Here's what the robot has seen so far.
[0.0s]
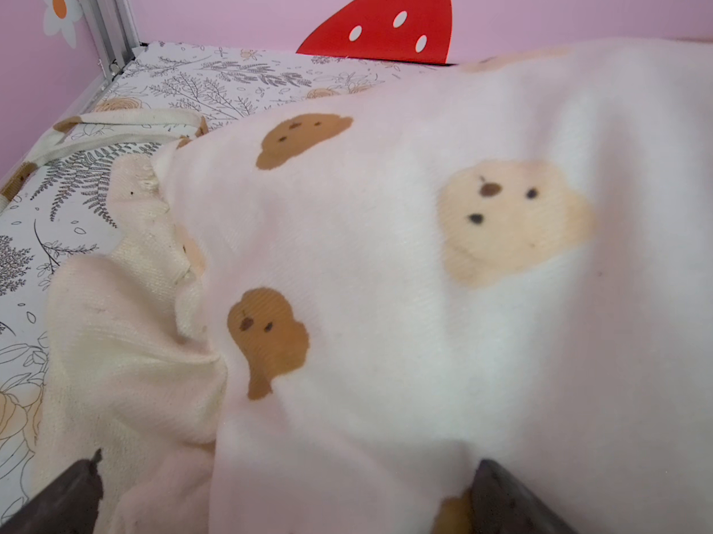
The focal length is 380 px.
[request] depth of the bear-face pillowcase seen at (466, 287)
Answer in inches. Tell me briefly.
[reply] Approximately 4.1 inches.
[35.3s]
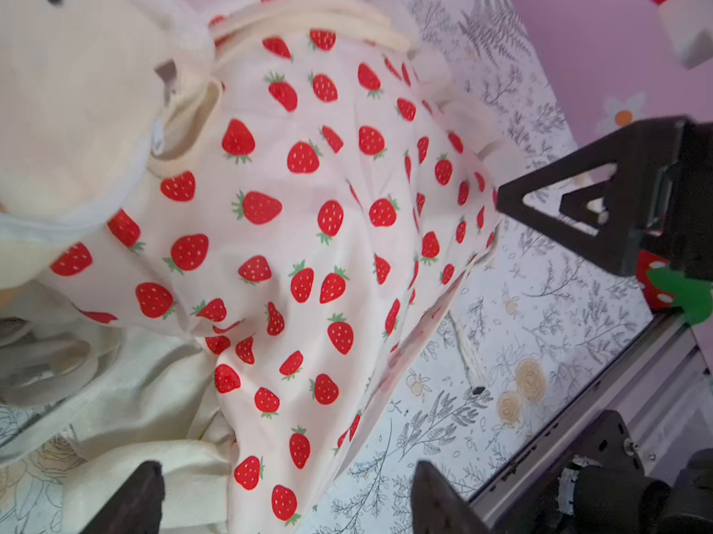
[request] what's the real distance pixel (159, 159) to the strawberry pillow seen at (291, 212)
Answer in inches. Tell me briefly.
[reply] 2.5 inches or so.
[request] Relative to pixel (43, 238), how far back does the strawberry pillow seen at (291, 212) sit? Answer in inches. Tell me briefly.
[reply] 3.4 inches.
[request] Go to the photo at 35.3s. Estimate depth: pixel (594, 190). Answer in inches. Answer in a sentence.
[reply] That's 8.5 inches.
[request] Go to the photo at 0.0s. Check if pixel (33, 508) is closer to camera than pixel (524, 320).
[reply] yes
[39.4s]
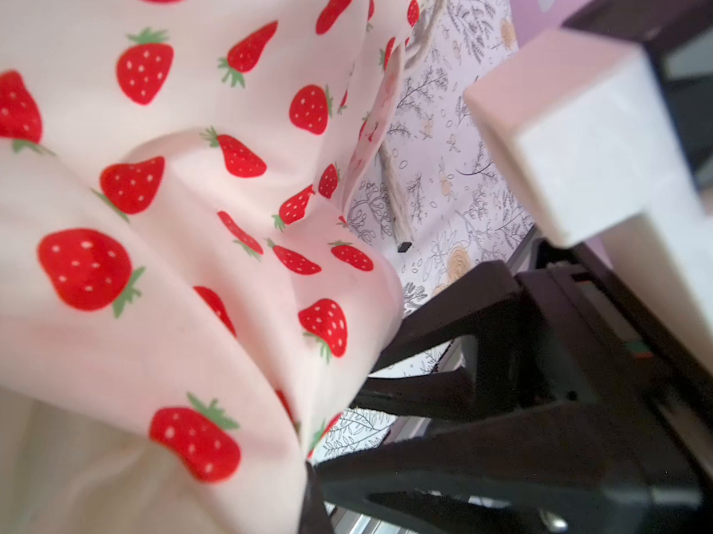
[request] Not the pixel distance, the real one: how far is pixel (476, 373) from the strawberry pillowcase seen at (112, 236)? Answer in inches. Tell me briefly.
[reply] Somewhere around 4.7 inches.
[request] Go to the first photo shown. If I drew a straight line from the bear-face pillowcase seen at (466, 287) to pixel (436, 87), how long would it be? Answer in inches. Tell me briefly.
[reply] Approximately 2.8 inches.
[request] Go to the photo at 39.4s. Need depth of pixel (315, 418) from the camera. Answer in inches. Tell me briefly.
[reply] Around 3.5 inches.
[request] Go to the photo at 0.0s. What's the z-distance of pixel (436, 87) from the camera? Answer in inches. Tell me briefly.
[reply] 5.3 inches or so.
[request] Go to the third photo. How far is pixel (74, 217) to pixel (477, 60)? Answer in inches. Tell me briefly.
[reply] ~14.4 inches
